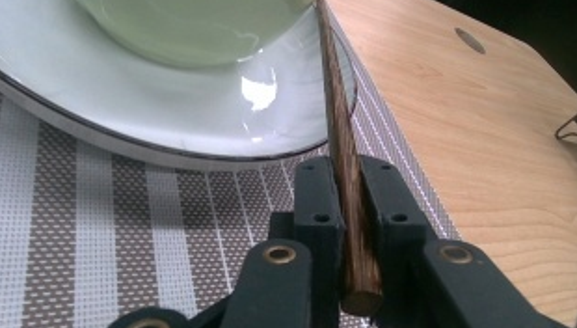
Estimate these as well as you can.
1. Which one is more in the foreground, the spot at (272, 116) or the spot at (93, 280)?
the spot at (93, 280)
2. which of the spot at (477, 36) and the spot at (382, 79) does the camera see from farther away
the spot at (477, 36)
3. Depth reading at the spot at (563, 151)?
39.8 cm
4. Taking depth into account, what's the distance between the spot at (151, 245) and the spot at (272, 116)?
8.6 cm
